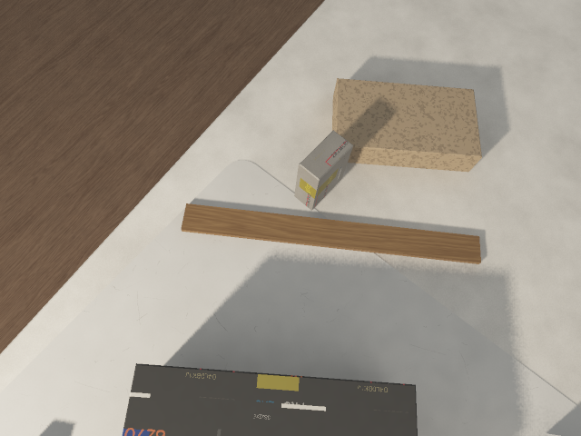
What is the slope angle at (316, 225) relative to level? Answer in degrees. Approximately 0°
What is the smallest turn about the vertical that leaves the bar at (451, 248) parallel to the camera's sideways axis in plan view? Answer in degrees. Approximately 6°
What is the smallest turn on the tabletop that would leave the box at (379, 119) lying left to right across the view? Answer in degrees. Approximately 3°
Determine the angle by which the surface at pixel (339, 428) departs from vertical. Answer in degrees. Approximately 90°
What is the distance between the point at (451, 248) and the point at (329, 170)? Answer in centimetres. Approximately 11.6 centimeters
